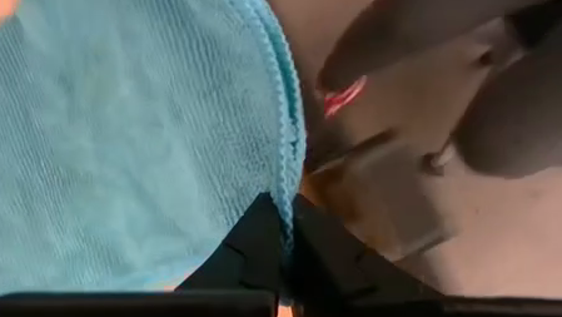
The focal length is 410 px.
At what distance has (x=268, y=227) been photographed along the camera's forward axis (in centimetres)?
8.2

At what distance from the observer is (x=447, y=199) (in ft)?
3.58

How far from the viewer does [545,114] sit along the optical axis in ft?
1.83

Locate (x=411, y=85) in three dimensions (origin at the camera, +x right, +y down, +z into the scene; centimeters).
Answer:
(34.7, -19.6, 111.4)

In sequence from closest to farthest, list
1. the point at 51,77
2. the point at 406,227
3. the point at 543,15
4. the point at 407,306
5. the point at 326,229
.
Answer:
the point at 407,306 → the point at 326,229 → the point at 406,227 → the point at 51,77 → the point at 543,15

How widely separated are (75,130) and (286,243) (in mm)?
144

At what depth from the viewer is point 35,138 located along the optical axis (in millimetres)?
187

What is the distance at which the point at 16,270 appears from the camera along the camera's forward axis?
181 millimetres

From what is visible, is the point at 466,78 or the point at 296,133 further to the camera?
the point at 466,78

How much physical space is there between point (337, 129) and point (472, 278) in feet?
3.39

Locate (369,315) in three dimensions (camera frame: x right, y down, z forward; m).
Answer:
(0.011, 0.020, 0.055)

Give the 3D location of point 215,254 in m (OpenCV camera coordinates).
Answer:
(-0.011, 0.017, 0.071)

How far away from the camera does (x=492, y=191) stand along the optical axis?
1.11 m

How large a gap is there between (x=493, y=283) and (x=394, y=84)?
56.7cm

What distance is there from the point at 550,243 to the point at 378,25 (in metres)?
0.81

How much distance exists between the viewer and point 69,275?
183mm

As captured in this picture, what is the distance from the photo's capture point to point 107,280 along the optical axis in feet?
0.60

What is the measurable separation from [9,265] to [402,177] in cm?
18.0

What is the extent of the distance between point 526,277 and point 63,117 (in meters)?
1.21

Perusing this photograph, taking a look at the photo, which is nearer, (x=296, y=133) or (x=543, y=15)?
(x=296, y=133)

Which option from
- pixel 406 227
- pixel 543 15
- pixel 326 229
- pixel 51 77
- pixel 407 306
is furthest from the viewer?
pixel 543 15

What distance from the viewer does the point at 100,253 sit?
185 mm

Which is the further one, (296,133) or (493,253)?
(493,253)
